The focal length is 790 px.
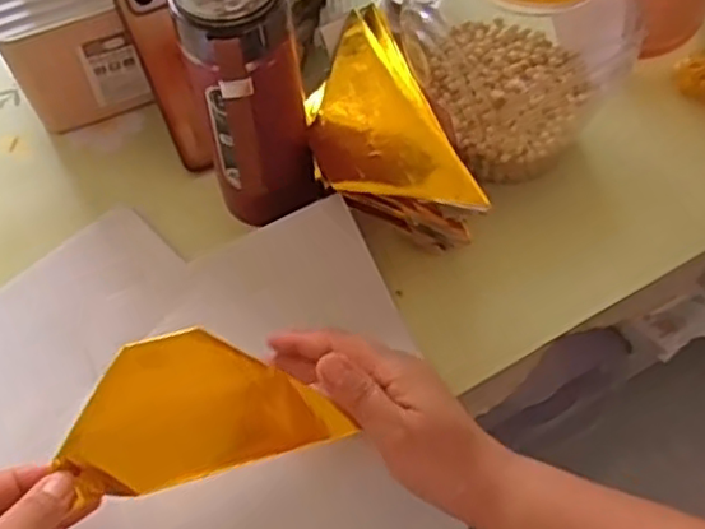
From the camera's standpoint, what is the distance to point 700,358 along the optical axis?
48.05 inches

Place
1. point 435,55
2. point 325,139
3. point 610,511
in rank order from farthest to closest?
point 435,55 → point 325,139 → point 610,511

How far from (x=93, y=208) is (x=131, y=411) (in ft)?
0.769

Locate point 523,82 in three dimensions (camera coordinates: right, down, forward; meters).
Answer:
(0.121, -0.129, 0.553)

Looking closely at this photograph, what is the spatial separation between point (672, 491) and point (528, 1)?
1.202m

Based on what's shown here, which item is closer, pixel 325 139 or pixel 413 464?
pixel 413 464

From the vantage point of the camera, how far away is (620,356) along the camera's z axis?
89.8 cm

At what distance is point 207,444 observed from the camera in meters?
0.419

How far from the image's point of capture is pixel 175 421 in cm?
41.3

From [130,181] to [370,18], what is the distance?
21.5cm

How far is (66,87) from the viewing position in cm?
57.4

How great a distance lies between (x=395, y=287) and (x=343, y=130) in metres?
0.110

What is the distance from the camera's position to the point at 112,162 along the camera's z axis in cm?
60.4

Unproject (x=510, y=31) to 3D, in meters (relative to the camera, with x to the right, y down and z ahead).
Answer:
(0.118, -0.174, 0.584)

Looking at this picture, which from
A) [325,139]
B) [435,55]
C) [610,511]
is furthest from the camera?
[435,55]

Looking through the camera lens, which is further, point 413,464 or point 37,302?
point 37,302

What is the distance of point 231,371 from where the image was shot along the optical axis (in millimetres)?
419

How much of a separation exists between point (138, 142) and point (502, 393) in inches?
12.98

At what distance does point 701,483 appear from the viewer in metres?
1.361

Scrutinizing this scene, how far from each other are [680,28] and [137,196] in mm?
439

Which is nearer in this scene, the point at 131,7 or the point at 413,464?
the point at 413,464

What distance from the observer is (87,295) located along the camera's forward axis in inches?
20.69

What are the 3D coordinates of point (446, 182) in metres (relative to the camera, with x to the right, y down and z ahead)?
(0.057, -0.049, 0.472)
